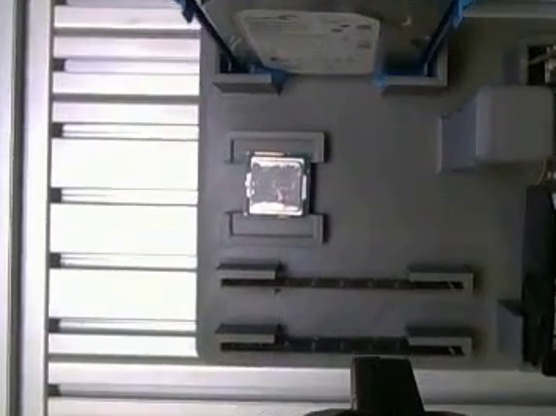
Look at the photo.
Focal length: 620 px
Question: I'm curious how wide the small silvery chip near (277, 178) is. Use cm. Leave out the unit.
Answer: 3.5

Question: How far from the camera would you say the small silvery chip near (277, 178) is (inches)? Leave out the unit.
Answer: 13.9

